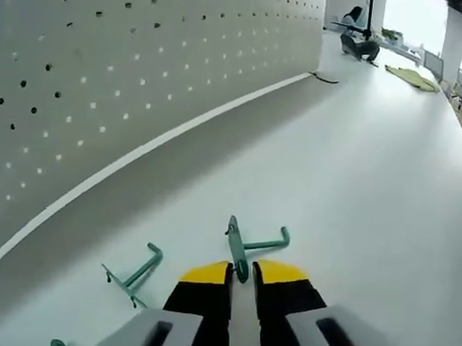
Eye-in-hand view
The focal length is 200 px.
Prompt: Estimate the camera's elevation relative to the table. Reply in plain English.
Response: The camera is at 13.5 centimetres.

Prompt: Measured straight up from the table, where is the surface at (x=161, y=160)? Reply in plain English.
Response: Its height is 0.0 centimetres.

